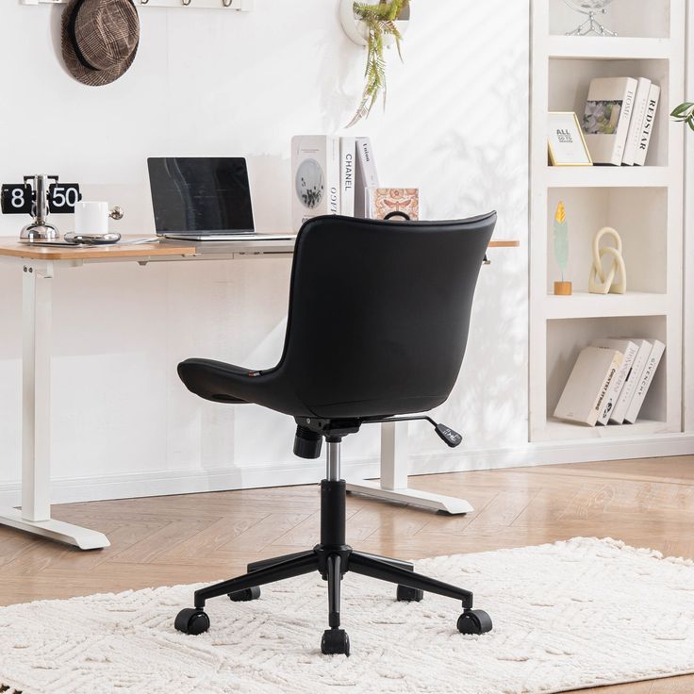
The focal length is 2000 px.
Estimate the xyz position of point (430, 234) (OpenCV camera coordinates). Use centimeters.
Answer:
(16, -21, 376)

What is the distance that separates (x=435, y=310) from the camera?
391 cm

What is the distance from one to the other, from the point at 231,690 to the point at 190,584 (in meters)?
1.06

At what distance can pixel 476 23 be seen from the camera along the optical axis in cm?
665

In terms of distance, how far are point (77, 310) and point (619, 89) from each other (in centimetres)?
224

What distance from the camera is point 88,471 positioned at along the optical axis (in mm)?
6088

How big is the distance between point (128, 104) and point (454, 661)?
2712 millimetres

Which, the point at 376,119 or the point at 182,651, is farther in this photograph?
the point at 376,119

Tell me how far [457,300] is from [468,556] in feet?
3.87

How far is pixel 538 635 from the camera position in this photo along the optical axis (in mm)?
4056

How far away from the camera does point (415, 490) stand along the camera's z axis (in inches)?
242

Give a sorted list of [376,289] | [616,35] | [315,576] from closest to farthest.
[376,289], [315,576], [616,35]

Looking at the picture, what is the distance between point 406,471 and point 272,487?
0.49 m

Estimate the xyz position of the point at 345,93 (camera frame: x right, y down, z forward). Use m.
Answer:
(0.00, -0.81, 6.43)

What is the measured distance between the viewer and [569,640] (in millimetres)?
4004

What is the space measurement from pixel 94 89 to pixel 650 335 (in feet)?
8.20

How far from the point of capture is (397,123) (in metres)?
6.54

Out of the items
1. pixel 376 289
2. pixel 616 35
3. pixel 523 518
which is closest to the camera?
pixel 376 289

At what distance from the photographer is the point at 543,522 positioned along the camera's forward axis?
563cm

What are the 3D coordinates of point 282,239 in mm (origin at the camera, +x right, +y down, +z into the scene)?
(-176, -295, 5459)

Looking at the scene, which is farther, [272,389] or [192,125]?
[192,125]

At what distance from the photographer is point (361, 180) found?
5.94 meters

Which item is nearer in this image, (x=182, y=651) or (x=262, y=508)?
(x=182, y=651)
